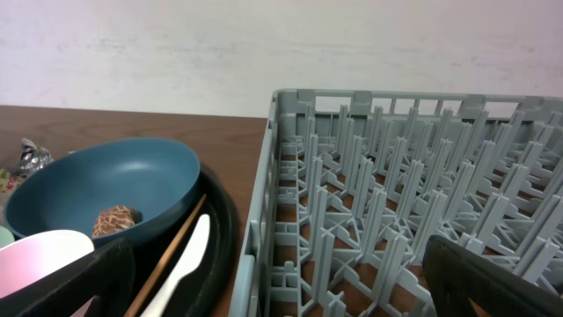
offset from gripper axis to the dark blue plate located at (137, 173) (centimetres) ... 20.6 left / 12.0 down
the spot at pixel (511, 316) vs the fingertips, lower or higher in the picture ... lower
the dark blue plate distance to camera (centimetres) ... 41.0
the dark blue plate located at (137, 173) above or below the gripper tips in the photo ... above
